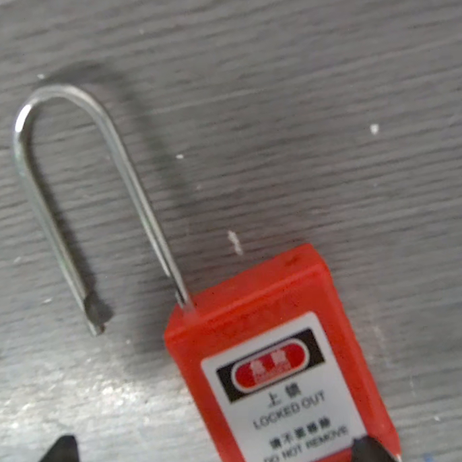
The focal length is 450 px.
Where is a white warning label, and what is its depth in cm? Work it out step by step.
Pixel: (277, 382)
Edges: (257, 336), (313, 461)
Span in the image = √((313 − 257)² + (461 − 336)²) = 137 px
Real span ≈ 3.0 cm
Depth = focal length × real span ÷ span in the image = 450 × 3.0 ÷ 137 = 9.9 cm
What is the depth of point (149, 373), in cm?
12.1
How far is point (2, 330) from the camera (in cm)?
12.1
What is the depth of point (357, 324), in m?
0.117
